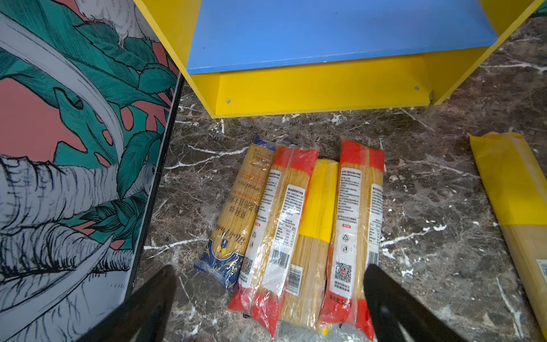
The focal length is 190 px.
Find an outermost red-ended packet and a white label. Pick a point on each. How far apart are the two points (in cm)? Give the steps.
Outermost red-ended packet: at (354, 250), depth ≈ 29.7 cm
White label: at (276, 271), depth ≈ 30.5 cm
Gap in the image plane ≈ 12.5 cm
Depth gap = 30.5 − 29.7 = 0.8 cm
Straight-line distance = √(gap in the image plane² + depth gap²) = √(12.5² + 0.8²) = 12.5 cm
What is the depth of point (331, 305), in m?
0.280
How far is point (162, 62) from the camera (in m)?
0.536
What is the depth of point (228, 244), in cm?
33.3
